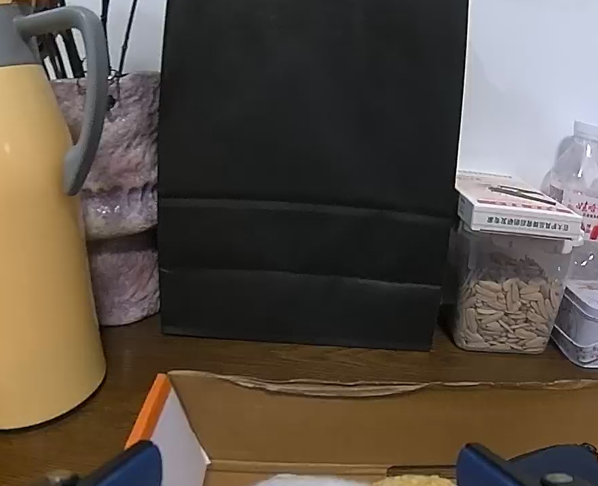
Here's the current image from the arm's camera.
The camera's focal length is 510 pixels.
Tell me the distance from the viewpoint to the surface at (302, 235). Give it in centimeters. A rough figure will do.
43
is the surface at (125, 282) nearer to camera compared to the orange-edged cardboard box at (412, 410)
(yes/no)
no
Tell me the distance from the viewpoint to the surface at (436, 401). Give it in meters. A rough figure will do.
0.27
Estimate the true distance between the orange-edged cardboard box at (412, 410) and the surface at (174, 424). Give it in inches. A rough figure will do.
5
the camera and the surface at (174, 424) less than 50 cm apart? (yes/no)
yes
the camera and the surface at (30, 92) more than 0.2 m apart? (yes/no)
yes
